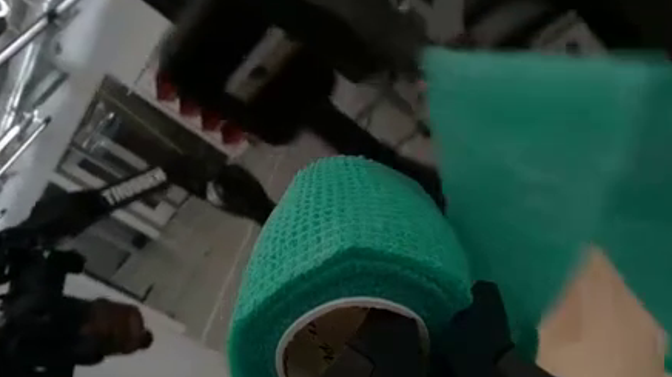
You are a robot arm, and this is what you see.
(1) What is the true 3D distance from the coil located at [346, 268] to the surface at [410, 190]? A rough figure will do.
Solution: approx 3 cm
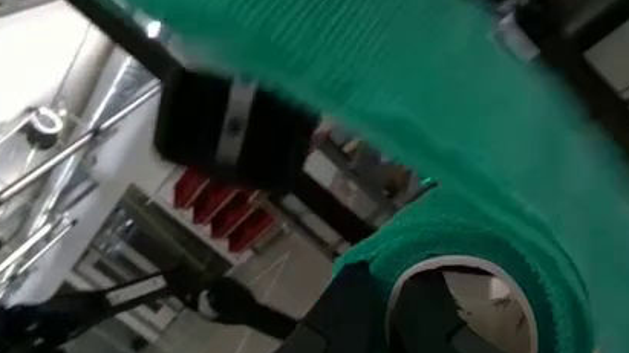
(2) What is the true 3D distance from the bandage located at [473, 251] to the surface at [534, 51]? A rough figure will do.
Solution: approx 46 cm
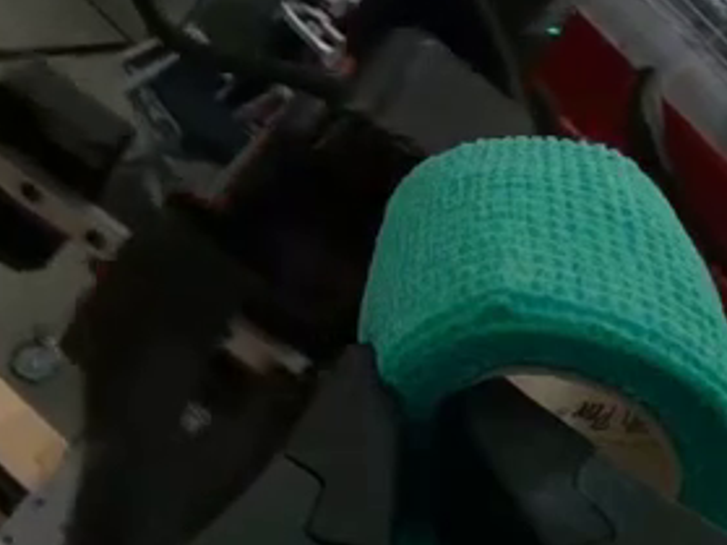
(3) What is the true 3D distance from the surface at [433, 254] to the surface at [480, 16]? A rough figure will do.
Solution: approx 16 cm
